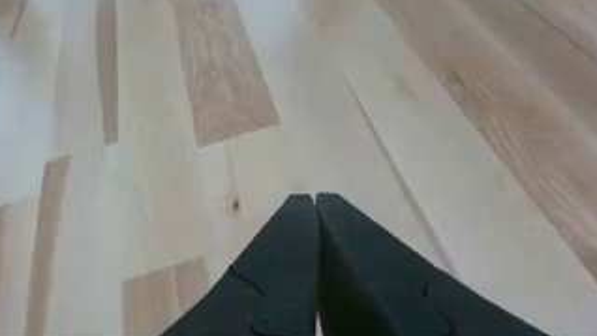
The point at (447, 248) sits 25.3 cm from the camera.
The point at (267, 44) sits 38.8 cm from the camera.
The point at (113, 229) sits 29.1 cm from the camera.
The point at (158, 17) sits 44.0 cm from the camera.
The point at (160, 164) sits 31.9 cm from the camera.
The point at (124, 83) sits 38.2 cm from the camera.
